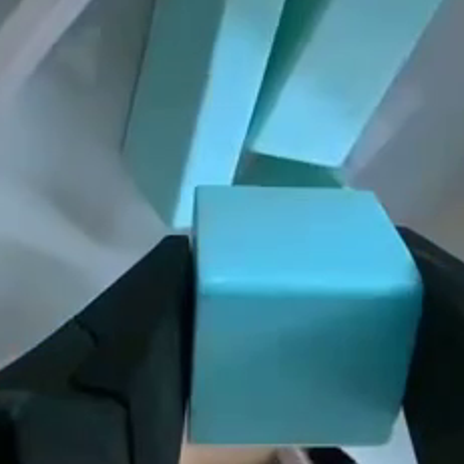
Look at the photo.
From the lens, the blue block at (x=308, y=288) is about 8.5 centimeters away.
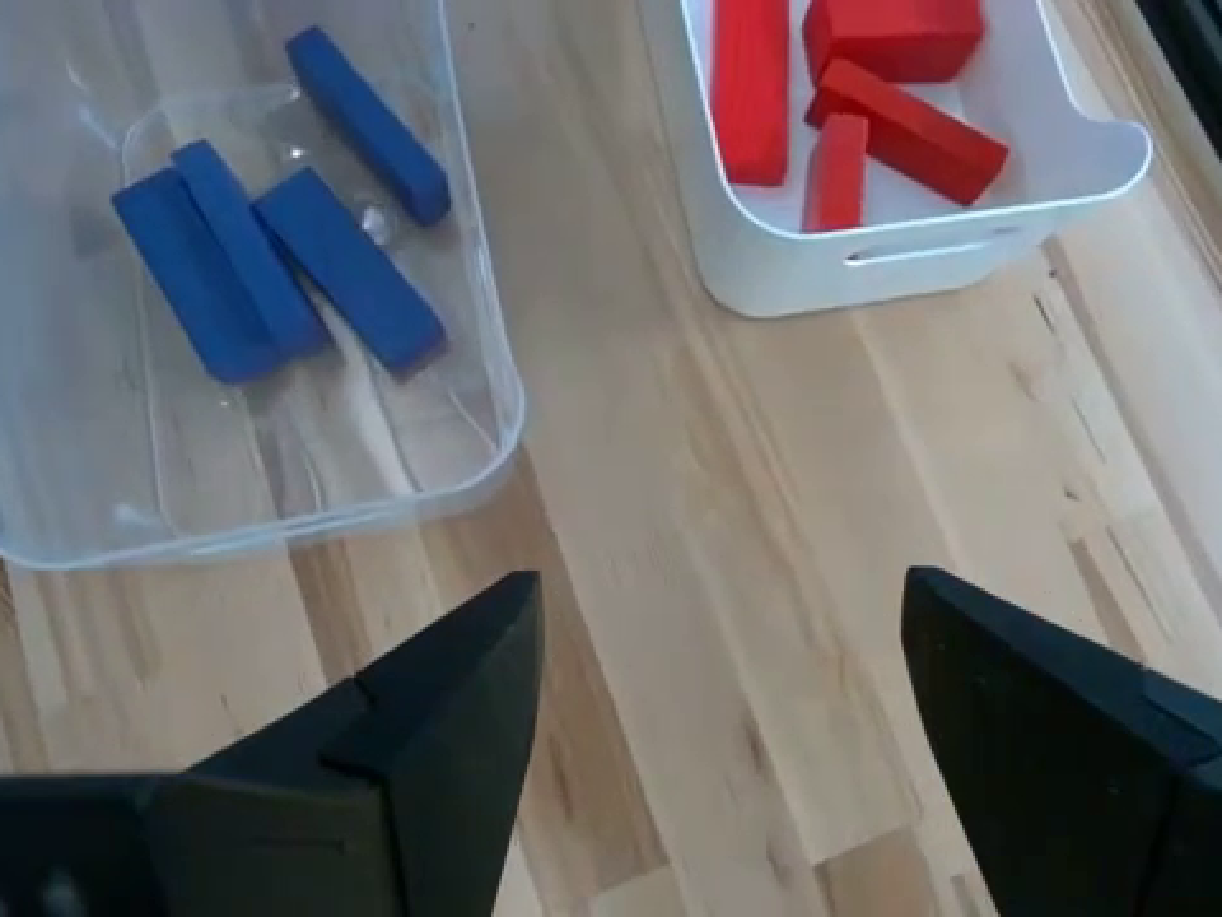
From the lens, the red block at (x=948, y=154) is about 31.0 centimeters away.
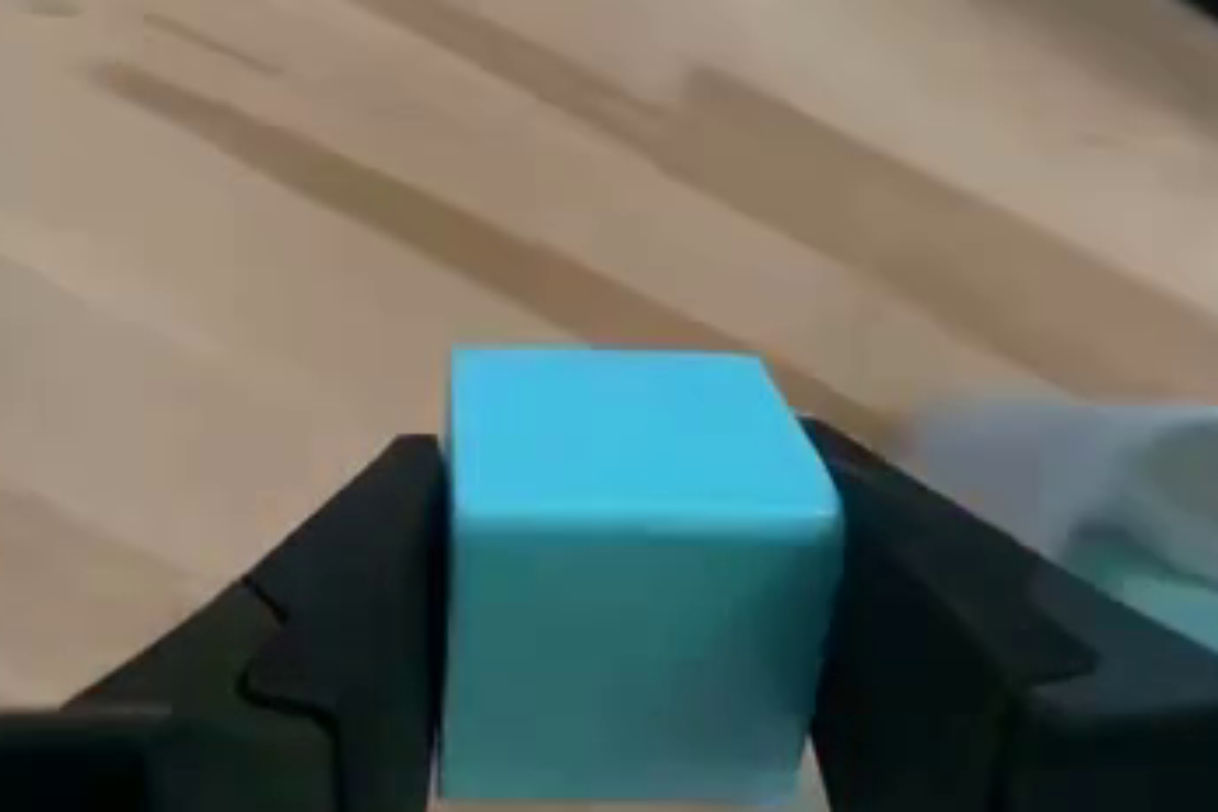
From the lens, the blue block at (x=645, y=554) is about 8.5 centimeters away.
